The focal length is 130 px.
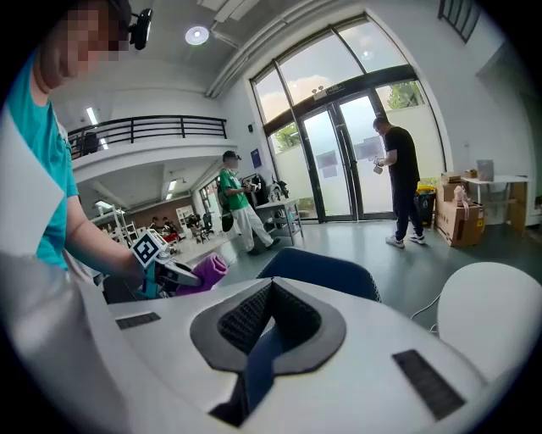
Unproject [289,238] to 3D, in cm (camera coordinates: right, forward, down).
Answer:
(31.1, 255.0, 47.4)

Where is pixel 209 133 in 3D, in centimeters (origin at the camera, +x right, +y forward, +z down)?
(-183.3, 306.2, -233.2)

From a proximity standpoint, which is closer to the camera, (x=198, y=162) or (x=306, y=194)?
(x=306, y=194)

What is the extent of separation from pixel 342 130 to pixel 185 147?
340.9cm

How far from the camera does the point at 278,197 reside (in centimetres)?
248.2

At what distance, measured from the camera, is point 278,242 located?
244.0cm

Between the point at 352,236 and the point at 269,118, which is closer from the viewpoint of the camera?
the point at 352,236

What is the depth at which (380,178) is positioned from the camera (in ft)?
6.019

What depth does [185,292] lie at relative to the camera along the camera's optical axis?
269 mm

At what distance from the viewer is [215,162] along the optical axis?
4.137m

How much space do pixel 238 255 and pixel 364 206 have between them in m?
2.626

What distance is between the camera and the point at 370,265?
115.8 centimetres

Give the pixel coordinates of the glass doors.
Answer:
[356, 157]

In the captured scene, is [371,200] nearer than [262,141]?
Yes

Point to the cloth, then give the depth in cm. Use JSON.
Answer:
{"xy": [210, 269], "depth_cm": 27.8}

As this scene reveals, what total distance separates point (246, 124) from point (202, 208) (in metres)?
4.878

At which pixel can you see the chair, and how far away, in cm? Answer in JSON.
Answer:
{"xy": [327, 271], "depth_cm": 26.8}

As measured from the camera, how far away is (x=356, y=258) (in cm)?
134.8

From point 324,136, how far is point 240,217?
2.251 metres

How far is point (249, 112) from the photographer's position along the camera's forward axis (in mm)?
2747
